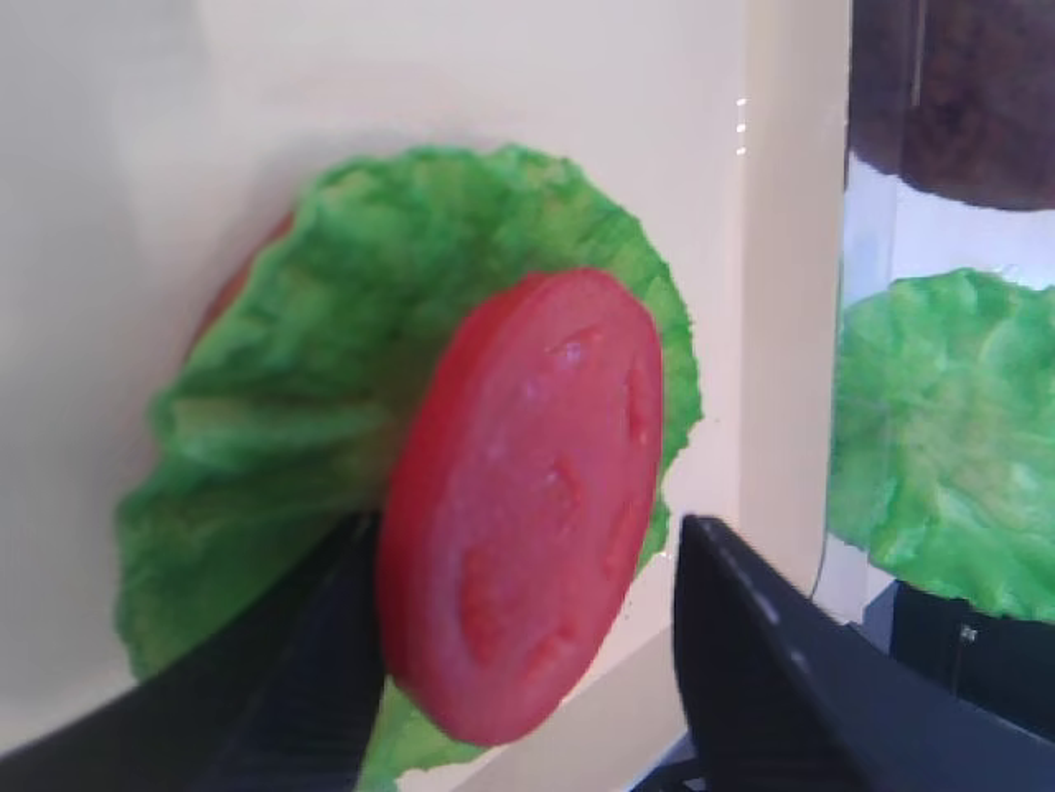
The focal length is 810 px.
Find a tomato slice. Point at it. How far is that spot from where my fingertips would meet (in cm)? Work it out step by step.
Where the fingertips would meet: at (536, 547), depth: about 12.1 cm
Tomato slice: at (528, 513), depth: about 11.9 cm
Ahead = object depth - fingertip depth = 11.9 - 12.1 = -0.2 cm
Right of the fingertips: about -0.1 cm
Down from the fingertips: about -0.5 cm
Total distance = sqrt(ahead^2 + right^2 + down^2) = sqrt((-0.2)^2 + (-0.1)^2 + (-0.5)^2) = 0.5 cm
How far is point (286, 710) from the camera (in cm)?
7.5
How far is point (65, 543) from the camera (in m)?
0.122
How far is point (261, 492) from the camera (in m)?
0.116
